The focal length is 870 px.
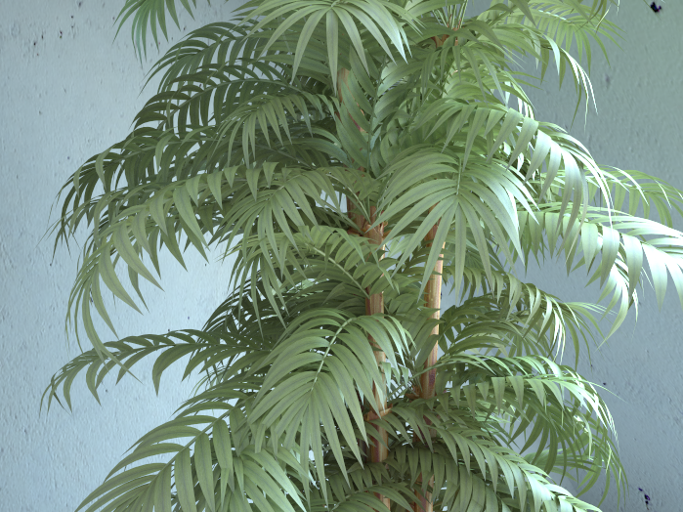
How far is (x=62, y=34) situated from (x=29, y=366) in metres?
0.78

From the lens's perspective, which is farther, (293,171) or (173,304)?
(173,304)

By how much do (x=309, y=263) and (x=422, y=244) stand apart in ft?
0.74

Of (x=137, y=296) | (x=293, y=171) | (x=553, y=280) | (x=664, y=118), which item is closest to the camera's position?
(x=293, y=171)

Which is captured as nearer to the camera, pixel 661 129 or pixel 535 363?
pixel 535 363

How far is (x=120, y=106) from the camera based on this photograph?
2.14 metres

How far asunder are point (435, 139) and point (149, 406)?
1.35 m

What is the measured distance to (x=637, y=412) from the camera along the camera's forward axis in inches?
97.9

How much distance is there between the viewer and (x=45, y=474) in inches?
79.1

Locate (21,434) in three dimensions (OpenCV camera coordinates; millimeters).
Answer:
(-738, 412, 1981)

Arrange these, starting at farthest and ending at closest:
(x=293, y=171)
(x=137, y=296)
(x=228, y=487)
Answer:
(x=137, y=296)
(x=293, y=171)
(x=228, y=487)

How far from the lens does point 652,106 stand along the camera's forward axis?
1798 millimetres

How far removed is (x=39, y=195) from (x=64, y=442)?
22.9 inches

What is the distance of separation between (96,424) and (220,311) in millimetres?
875

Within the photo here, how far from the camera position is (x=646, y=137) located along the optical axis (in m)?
1.85

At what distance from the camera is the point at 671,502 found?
266cm

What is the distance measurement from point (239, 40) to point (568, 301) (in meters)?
1.29

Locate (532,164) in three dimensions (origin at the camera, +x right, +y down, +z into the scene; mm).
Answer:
(179, -86, 820)

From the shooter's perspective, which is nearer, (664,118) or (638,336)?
(664,118)

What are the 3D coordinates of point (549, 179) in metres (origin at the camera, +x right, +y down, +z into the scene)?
(0.19, -0.07, 0.81)

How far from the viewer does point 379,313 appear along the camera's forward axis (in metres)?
1.12

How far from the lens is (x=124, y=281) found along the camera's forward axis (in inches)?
83.9

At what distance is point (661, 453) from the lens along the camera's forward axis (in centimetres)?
254
